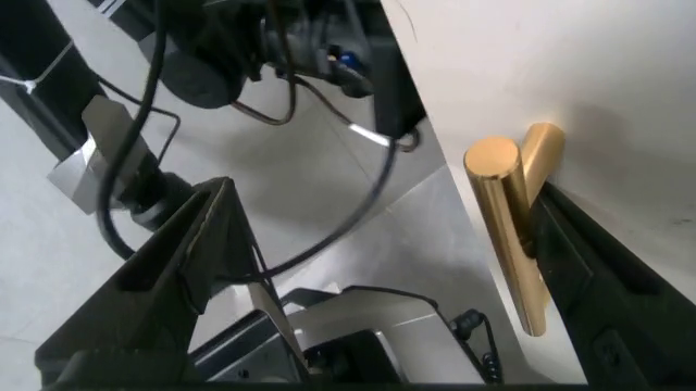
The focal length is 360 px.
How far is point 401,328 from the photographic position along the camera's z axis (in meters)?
0.67

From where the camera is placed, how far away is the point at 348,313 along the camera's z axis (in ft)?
2.35

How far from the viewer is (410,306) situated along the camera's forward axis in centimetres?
68.8
